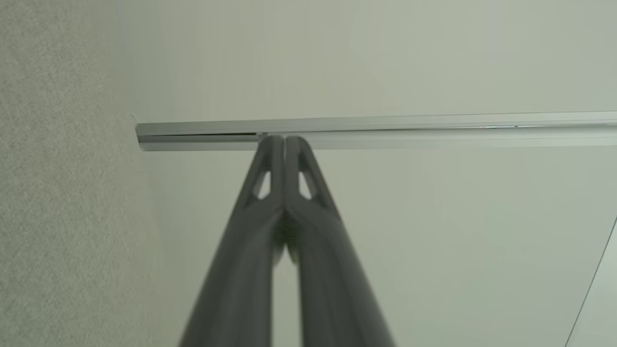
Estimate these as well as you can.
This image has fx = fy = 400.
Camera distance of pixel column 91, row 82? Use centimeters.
29.0
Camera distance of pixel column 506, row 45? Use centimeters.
57.7
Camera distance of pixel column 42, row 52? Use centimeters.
22.9
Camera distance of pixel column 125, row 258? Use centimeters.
35.6
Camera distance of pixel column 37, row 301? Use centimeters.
23.0
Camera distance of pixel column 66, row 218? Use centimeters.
25.7
